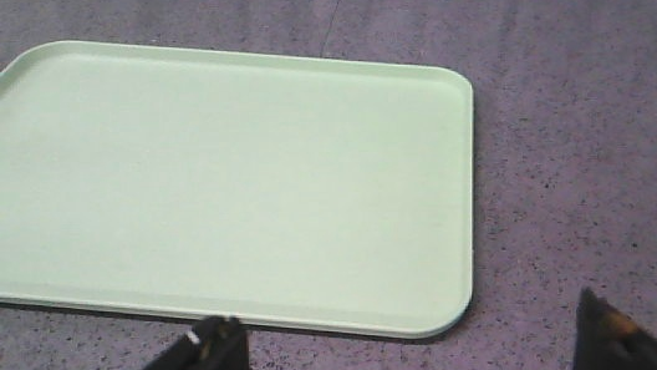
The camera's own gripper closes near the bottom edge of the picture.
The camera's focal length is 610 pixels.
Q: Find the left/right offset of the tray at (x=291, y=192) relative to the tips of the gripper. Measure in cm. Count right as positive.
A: -7.3
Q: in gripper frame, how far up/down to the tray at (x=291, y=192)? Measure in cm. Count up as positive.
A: -7.6
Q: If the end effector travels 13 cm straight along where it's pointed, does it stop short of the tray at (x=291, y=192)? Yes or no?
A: yes
